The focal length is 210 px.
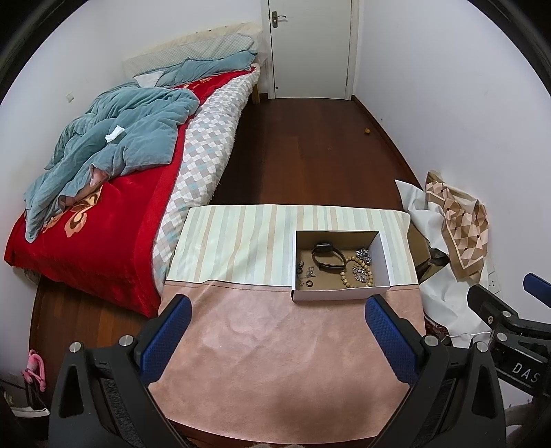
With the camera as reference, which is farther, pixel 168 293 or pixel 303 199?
pixel 303 199

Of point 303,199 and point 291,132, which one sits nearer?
point 303,199

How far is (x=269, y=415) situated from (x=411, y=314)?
0.344 metres

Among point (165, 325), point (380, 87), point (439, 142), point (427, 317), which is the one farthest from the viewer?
point (380, 87)

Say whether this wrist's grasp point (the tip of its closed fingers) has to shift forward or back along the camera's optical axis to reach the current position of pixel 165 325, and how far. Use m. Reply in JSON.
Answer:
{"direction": "back", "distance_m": 0.050}

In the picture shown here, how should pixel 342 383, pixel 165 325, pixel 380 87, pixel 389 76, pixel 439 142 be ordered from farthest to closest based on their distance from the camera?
pixel 380 87 > pixel 389 76 > pixel 439 142 > pixel 342 383 > pixel 165 325

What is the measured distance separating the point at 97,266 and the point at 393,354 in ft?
2.123

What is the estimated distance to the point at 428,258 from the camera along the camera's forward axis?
2.247 feet

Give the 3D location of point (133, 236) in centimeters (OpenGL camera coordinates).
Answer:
(-34.6, -0.6, -42.7)

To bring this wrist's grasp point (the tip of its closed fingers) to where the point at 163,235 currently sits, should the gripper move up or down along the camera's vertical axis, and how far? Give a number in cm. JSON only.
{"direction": "up", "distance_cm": 3.1}

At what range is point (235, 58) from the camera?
132.1cm

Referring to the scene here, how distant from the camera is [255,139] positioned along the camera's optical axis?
4.909ft

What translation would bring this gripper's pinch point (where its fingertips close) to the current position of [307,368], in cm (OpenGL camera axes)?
(5.4, -20.8, -19.2)

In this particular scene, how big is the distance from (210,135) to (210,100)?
16.02 inches

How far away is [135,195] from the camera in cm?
50.9

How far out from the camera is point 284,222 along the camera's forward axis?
49.9 cm

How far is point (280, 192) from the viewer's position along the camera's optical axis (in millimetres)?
1174

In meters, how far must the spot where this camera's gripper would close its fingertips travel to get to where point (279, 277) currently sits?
0.301

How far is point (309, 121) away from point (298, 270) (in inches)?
64.04

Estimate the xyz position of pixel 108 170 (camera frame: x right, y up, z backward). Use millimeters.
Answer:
(-609, 232, -560)

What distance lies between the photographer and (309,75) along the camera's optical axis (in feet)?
5.748

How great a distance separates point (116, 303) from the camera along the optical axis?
554 mm

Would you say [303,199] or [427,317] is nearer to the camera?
[427,317]

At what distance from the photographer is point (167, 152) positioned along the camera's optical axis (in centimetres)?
58.5

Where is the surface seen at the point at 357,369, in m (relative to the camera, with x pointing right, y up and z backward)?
(0.150, -0.251, -0.312)

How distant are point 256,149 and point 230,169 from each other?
26.2 centimetres

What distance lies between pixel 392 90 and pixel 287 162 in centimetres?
101.8
